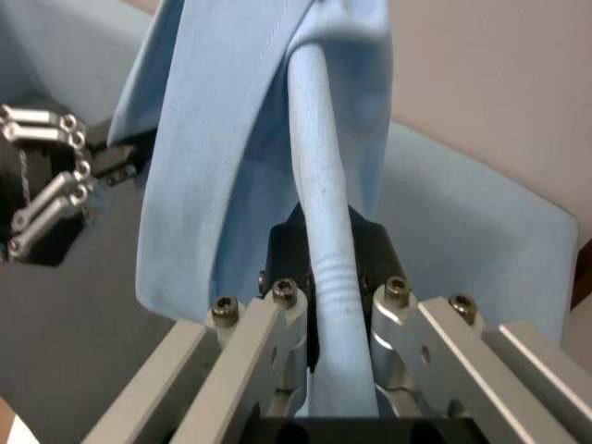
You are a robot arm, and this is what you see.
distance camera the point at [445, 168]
Looks like 58.7 cm.
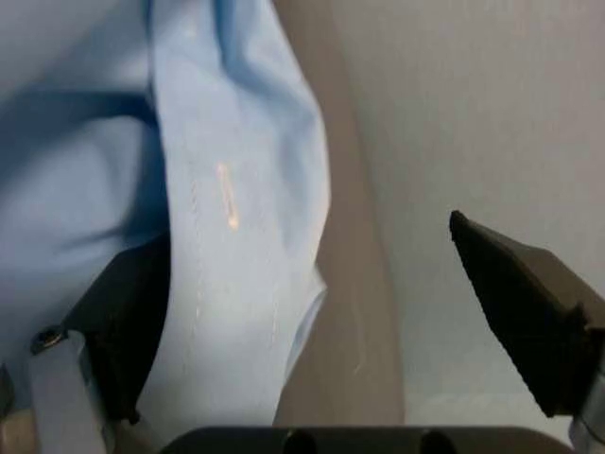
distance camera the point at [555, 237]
Looks like 38.6 cm.
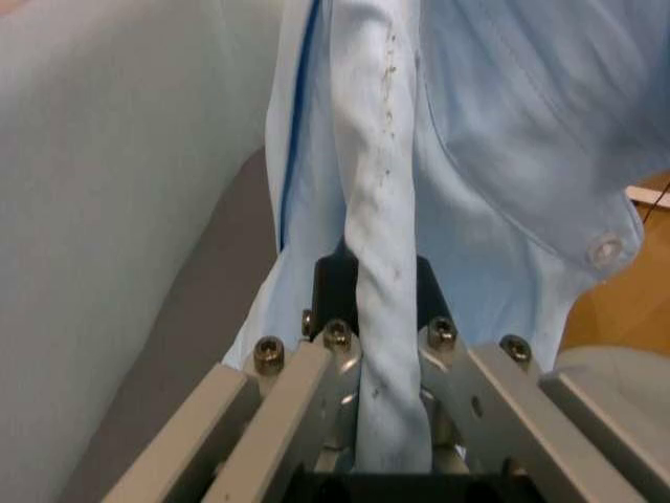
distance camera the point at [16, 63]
Looks like 41.4 cm.
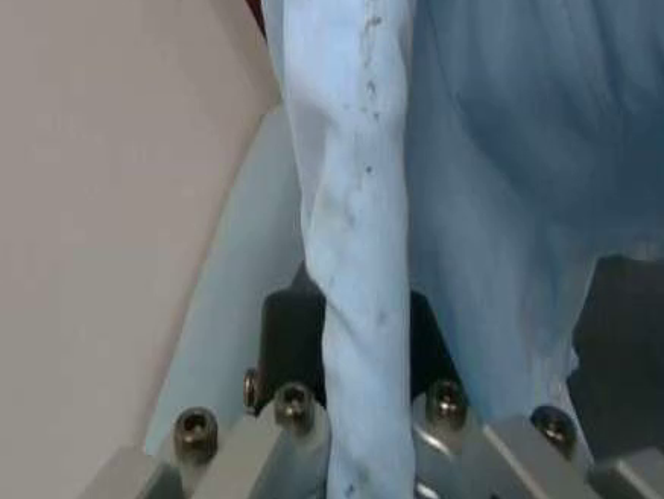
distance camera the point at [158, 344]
Looks like 57.7 cm.
